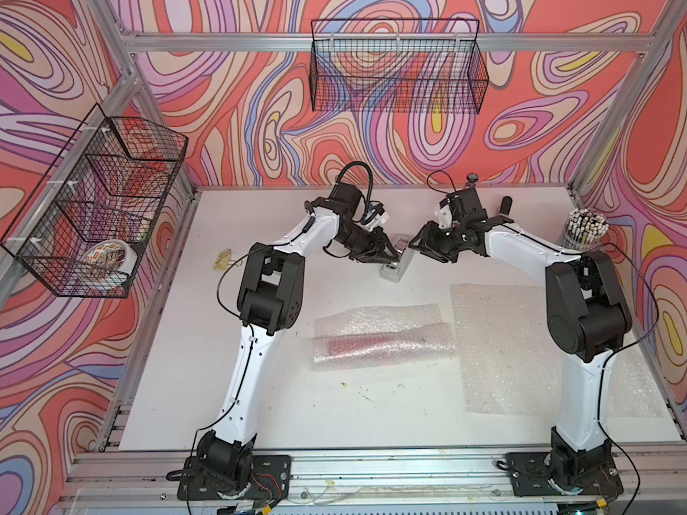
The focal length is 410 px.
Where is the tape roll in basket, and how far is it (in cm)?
(117, 254), 73.0 cm
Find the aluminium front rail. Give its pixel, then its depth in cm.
(461, 497), 73.4 cm
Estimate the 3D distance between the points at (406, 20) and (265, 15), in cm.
31.1
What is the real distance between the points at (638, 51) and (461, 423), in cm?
90.8
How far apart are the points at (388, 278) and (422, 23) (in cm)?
59.9
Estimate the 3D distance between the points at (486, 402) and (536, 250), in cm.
38.4
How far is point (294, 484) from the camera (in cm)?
75.5
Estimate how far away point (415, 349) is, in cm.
85.1
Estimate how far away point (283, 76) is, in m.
1.000
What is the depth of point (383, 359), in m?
0.848
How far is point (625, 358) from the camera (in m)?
0.889
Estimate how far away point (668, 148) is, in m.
0.886
